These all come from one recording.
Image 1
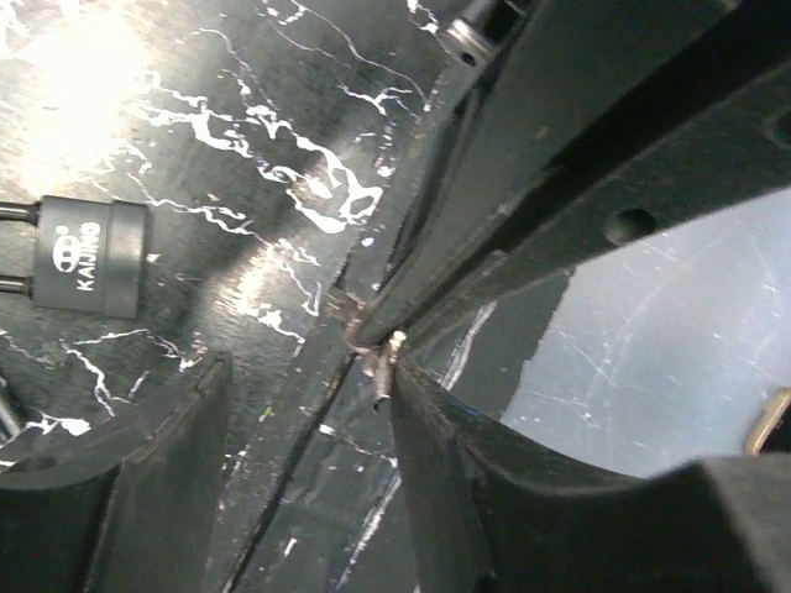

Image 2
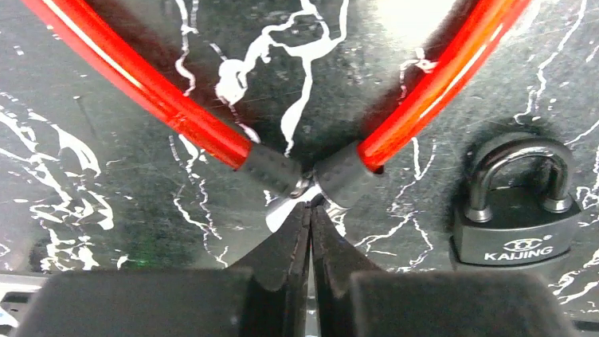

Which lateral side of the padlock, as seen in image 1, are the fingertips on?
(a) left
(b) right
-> b
